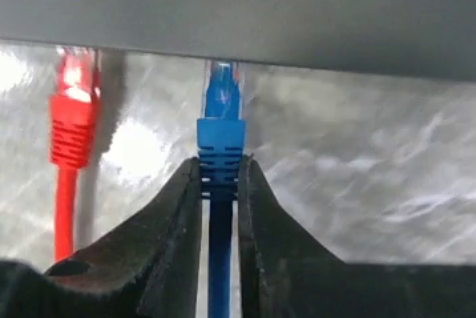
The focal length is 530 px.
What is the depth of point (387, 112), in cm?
16.3
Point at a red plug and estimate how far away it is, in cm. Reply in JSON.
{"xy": [76, 103], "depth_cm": 15.4}
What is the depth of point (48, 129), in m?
0.173
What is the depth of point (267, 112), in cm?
16.6
